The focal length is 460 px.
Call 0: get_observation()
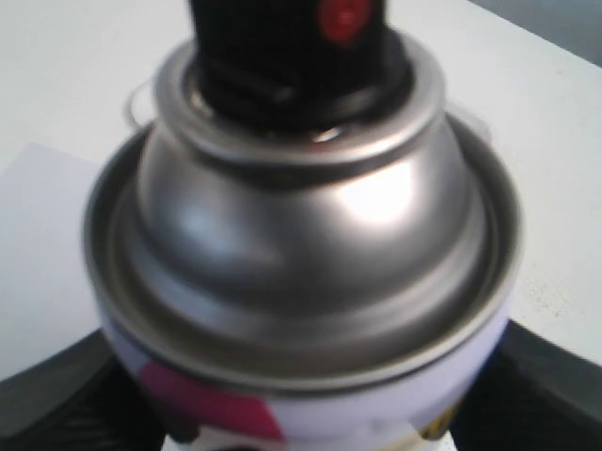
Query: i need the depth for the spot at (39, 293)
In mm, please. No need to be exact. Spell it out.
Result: Three hundred millimetres
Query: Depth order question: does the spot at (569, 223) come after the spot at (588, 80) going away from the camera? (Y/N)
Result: N
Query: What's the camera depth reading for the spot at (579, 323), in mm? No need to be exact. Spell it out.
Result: Three hundred thirty-nine millimetres
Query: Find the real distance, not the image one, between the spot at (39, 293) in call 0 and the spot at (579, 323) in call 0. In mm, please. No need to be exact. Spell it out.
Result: Three hundred seventy-one millimetres
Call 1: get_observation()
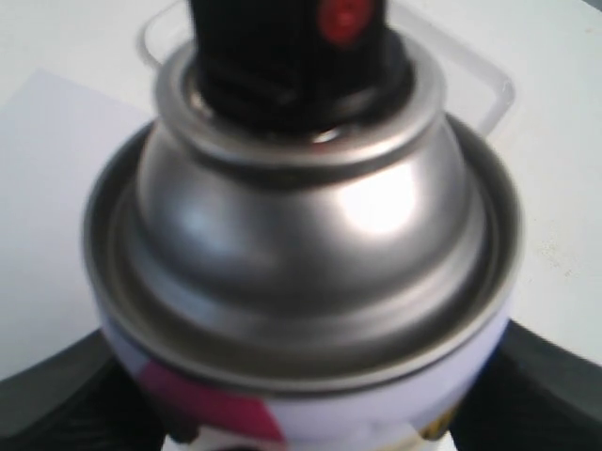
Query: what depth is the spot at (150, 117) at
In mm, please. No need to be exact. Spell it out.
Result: Three hundred forty-four millimetres
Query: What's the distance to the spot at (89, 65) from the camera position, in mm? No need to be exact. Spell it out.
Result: Three hundred fifty-five millimetres
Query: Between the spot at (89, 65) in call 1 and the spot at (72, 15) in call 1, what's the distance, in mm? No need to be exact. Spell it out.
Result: Fifty-four millimetres
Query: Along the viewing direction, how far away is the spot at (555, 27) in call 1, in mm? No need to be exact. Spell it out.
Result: Four hundred seventy-one millimetres
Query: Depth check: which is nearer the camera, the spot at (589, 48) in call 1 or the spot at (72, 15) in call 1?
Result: The spot at (72, 15) in call 1
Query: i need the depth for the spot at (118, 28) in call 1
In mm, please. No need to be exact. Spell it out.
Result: Three hundred seventy-six millimetres
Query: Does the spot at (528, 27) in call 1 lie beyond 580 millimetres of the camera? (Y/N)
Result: N
